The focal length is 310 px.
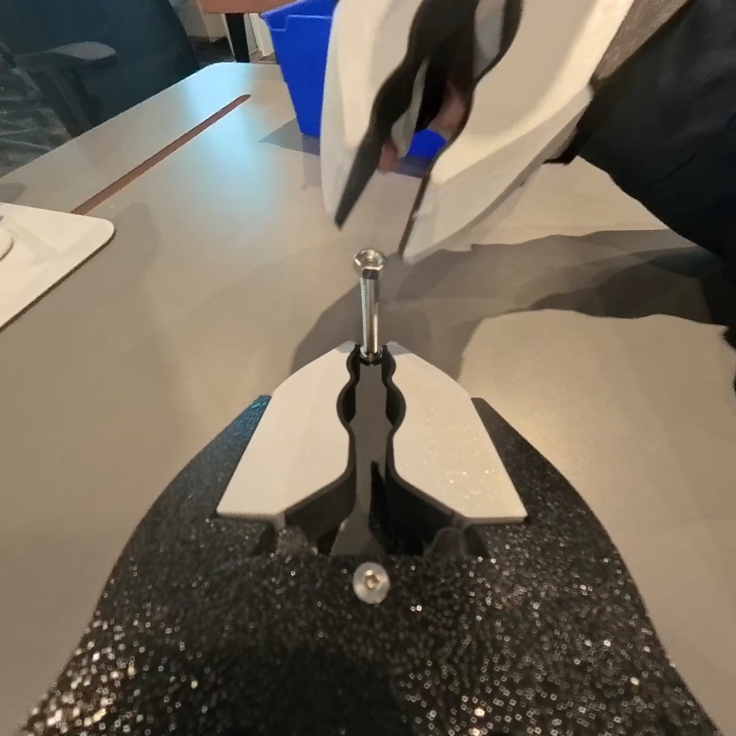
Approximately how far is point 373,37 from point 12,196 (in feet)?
1.616

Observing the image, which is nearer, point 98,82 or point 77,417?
point 77,417

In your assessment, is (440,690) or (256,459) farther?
(256,459)

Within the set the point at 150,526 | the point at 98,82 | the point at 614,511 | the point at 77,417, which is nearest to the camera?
the point at 150,526

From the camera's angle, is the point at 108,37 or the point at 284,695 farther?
the point at 108,37

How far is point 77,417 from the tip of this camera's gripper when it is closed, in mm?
186

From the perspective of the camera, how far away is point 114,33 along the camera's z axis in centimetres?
80.9

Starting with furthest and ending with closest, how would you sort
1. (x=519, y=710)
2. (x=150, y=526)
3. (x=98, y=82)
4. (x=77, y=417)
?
(x=98, y=82) → (x=77, y=417) → (x=150, y=526) → (x=519, y=710)

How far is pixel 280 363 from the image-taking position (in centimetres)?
20.0

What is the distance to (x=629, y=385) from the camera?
176mm

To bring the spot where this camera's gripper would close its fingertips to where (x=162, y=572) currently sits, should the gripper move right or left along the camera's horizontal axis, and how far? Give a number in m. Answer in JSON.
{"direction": "left", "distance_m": 0.037}

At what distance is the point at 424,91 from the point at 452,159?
5.7cm

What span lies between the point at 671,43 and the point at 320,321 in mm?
217

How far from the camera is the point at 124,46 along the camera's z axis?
0.827m

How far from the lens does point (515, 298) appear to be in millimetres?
219

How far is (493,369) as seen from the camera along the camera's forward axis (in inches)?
7.41

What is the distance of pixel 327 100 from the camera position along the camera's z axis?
0.291 ft

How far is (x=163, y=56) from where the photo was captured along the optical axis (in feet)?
2.959

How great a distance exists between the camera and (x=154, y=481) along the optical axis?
0.163 metres

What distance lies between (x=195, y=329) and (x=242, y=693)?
0.222m

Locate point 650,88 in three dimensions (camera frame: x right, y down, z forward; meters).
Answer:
(0.135, -0.133, 0.147)

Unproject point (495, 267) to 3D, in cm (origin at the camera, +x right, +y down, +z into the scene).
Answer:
(9.8, -7.7, 23.8)

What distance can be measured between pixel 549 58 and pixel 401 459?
104 millimetres

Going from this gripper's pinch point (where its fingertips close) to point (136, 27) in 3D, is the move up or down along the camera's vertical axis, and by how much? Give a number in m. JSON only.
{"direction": "up", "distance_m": 0.921}

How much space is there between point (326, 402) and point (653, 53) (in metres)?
0.214

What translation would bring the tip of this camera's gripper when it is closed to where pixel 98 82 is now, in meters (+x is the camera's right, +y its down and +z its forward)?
(-0.690, -0.720, 0.645)

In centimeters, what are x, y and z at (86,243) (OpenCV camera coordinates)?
(-25.7, -11.4, 28.2)
